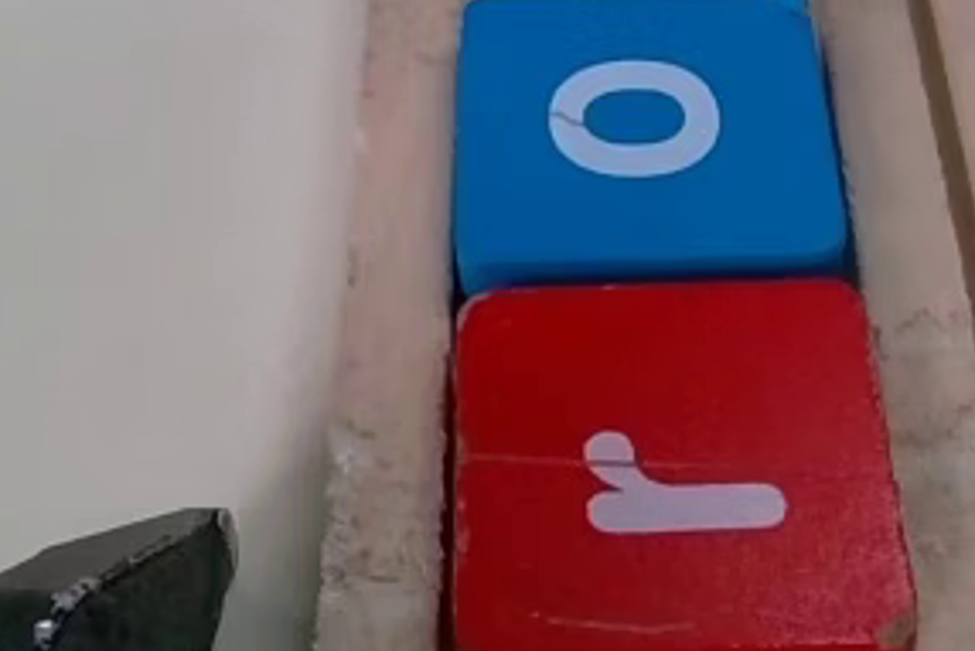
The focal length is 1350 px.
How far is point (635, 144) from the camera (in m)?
0.10
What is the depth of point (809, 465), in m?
0.09
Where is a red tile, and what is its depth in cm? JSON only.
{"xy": [676, 502], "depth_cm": 9.0}
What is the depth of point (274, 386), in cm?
10.4
